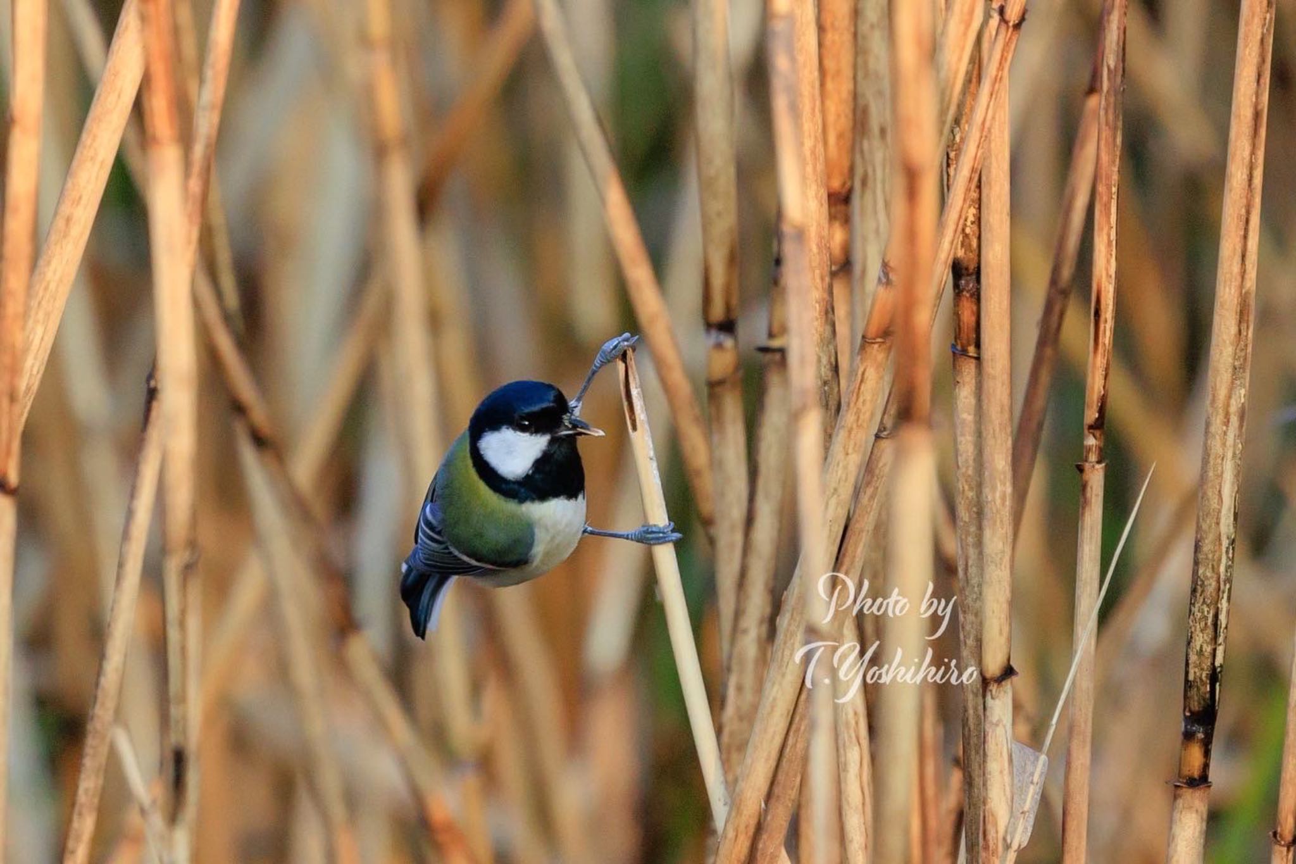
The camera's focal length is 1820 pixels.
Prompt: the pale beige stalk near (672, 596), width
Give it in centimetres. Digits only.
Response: 0.4

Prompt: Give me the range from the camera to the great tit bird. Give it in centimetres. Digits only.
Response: 52.9

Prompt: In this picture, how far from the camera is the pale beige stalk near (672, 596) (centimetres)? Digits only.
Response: 40.5

